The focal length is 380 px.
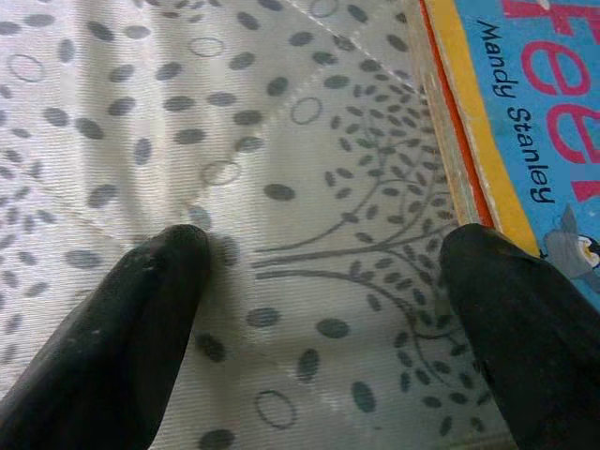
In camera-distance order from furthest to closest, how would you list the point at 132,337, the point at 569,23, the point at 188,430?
1. the point at 569,23
2. the point at 188,430
3. the point at 132,337

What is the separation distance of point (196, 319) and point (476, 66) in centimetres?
11.4

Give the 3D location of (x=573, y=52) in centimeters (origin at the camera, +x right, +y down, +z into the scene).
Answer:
(9.0, -5.8, 12.7)

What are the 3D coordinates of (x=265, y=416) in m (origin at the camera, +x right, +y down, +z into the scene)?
(-0.009, 0.046, 0.090)

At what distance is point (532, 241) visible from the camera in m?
0.103

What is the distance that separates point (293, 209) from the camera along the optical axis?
0.110 meters

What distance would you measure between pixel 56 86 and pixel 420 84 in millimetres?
116

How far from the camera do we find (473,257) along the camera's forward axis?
82 millimetres

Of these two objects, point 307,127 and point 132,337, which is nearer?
point 132,337

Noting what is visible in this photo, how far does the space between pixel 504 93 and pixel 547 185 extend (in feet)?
0.104

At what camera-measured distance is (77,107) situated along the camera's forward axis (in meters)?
0.114

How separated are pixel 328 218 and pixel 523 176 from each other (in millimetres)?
59

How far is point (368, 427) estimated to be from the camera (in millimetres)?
93

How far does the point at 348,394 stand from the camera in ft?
0.306

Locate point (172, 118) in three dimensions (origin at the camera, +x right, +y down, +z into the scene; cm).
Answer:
(-4.0, -3.2, 11.5)

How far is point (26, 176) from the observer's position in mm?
107

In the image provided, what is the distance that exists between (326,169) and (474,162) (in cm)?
4.3

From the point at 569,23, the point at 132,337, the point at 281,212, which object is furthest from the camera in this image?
the point at 569,23

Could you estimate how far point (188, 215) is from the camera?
10.8cm

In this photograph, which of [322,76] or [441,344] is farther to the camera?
[322,76]

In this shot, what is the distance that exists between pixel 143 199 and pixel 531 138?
117 mm

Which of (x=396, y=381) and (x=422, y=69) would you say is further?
(x=422, y=69)

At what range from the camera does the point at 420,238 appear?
4.35 inches
